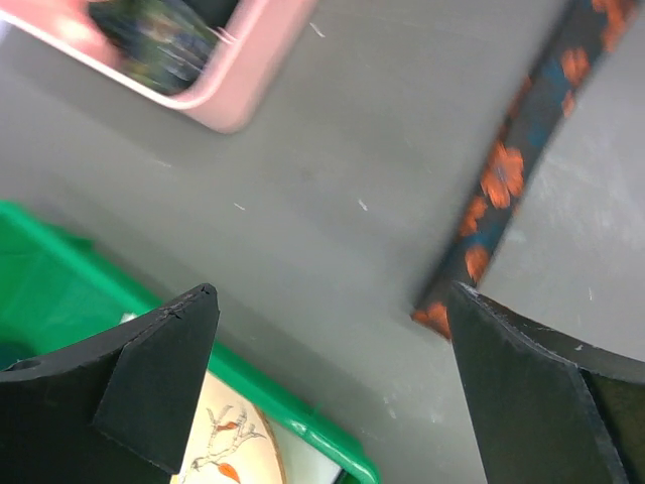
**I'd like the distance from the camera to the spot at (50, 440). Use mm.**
63 mm

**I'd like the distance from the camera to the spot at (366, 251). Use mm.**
323 mm

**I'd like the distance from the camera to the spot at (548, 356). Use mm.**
80 mm

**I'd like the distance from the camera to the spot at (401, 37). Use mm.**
332 mm

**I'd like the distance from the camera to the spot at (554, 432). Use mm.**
76 mm

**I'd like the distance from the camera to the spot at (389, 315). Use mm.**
316 mm

